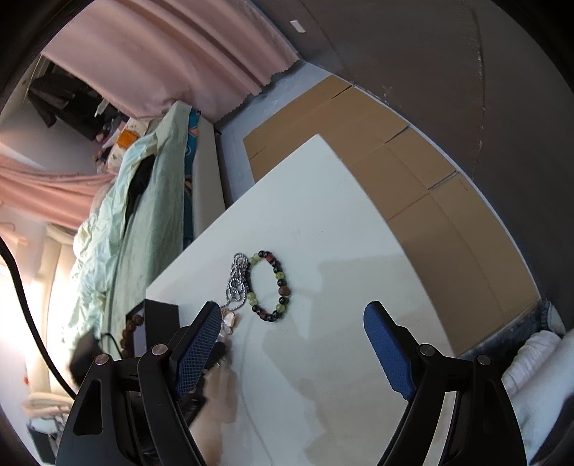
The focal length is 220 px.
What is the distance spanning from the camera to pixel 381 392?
123 millimetres

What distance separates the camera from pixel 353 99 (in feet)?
2.622

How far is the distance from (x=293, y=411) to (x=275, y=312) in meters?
0.095

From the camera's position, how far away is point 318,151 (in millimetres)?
221

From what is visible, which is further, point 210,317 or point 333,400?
point 333,400

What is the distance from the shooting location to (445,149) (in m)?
0.512

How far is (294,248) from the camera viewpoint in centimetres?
20.5

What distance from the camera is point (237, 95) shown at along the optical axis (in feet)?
4.057

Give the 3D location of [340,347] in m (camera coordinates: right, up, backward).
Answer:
(0.038, -0.076, -0.153)

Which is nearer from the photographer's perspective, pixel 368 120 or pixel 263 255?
pixel 263 255

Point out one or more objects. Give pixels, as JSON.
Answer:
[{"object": "bead bracelet", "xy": [269, 287]}]

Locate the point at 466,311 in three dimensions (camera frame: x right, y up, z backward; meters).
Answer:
(0.427, -0.158, -0.393)

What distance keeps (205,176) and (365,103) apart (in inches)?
29.83

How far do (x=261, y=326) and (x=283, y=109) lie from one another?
1207mm

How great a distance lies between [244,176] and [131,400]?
40.95 inches

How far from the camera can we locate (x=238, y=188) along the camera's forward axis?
3.424 feet

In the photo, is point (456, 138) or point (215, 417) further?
point (456, 138)

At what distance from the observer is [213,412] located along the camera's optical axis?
0.660 ft
